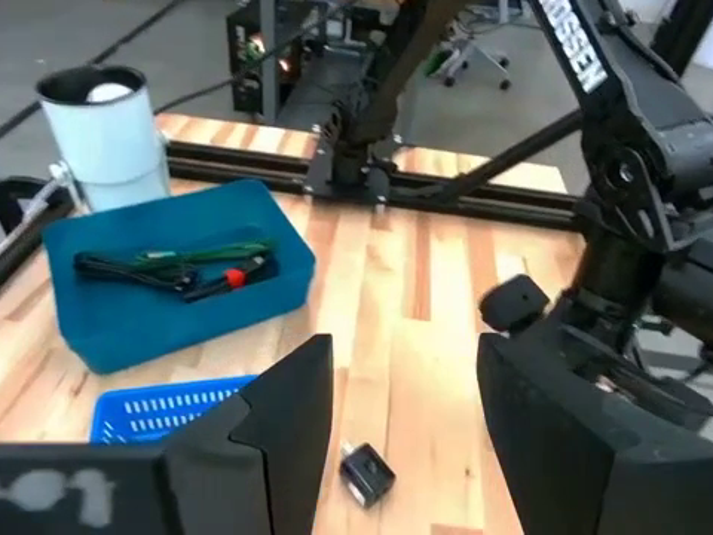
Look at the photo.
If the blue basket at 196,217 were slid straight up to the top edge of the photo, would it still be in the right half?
no
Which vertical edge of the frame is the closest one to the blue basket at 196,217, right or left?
left
